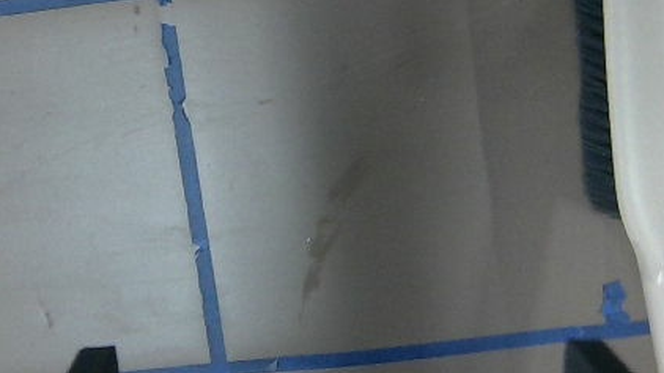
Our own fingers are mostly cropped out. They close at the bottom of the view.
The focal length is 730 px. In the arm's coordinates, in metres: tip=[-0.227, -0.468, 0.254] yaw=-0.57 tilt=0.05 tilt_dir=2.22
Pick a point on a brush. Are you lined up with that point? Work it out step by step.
Brush: pixel (630, 0)
Where the gripper would land: (324, 154)
Offset right in the picture ~ 0.148 m
Offset up in the picture ~ 0.084 m
Picture right, in the arm's axes = (cos(yaw), sin(yaw)) = (cos(-0.57), sin(-0.57)) = (0.842, -0.540)
Picture up, in the arm's axes = (-sin(yaw), cos(yaw)) = (0.540, 0.842)
Move = offset right * picture right + offset up * picture up = 0.148 * (0.842, -0.540) + 0.084 * (0.540, 0.842) = (0.170, -0.009) m
New position = tip + move = (-0.227, -0.468) + (0.170, -0.009) = (-0.057, -0.477) m
Distance to move = sqrt(0.170**2 + (-0.009)**2) = 0.170 m
Lined up (within 0.02 m)? 0.170 >= 0.02, so no
